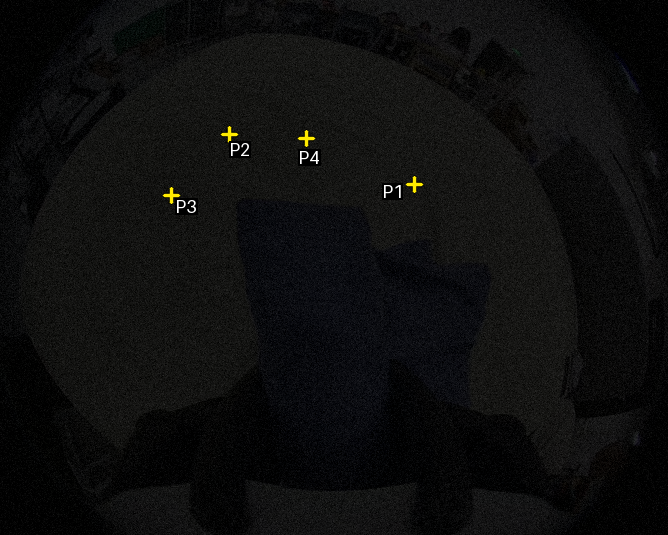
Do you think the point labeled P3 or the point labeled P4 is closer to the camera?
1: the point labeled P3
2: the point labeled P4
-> 1
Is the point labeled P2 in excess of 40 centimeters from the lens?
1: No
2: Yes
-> 1
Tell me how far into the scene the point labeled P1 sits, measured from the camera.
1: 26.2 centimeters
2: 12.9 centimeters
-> 1
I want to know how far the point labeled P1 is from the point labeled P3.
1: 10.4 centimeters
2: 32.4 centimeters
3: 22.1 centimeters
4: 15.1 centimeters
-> 2
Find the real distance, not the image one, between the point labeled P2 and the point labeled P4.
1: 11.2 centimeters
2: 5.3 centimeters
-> 1
